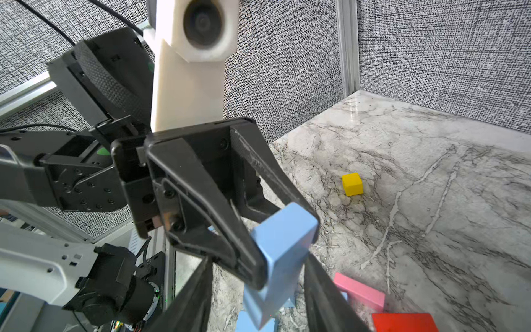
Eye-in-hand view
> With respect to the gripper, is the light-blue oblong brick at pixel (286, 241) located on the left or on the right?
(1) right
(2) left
(1)
